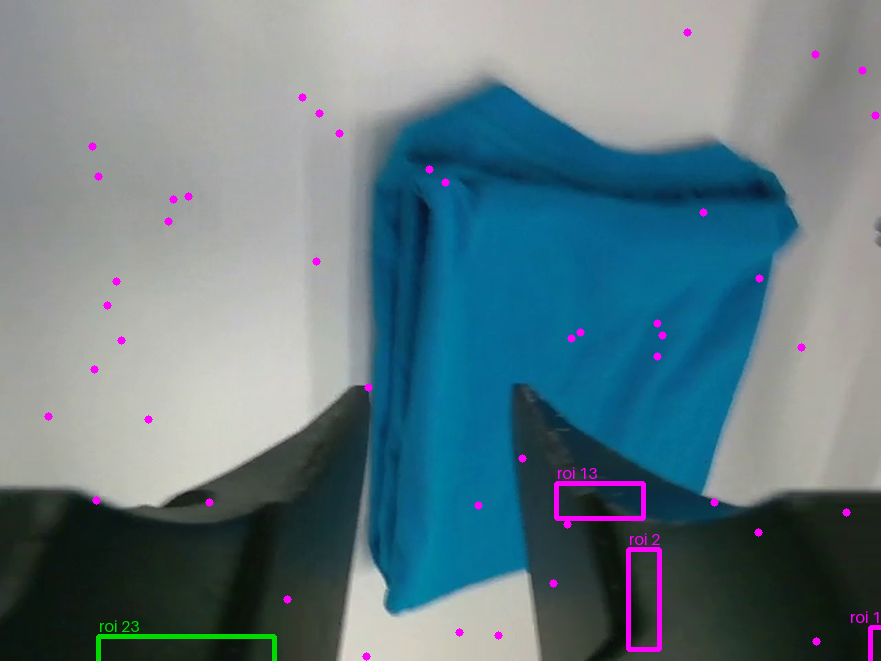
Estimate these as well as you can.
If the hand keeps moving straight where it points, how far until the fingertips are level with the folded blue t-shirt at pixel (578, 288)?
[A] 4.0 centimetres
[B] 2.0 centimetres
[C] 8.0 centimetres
C
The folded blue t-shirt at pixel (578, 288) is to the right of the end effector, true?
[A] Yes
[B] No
A
